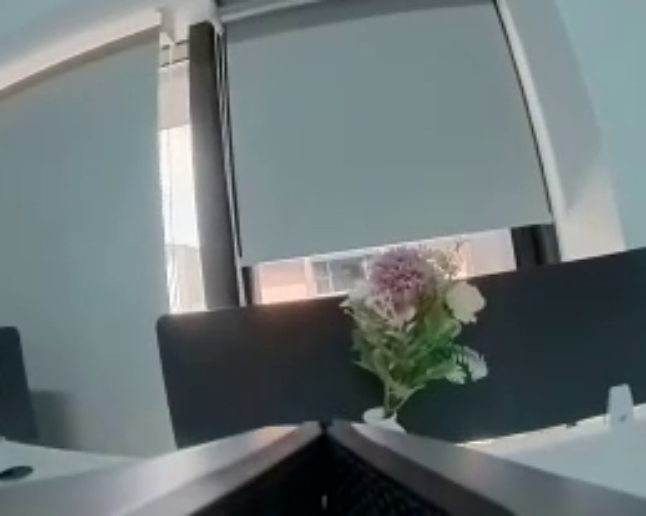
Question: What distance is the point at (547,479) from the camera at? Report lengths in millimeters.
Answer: 62 mm

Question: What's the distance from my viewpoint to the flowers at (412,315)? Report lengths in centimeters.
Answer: 35.2 cm

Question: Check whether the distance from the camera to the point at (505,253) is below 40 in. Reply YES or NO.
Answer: YES

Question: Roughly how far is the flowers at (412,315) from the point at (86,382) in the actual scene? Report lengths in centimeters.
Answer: 80.9 cm

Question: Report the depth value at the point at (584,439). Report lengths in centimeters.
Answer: 42.7 cm

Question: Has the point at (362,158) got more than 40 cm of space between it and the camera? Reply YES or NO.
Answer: YES

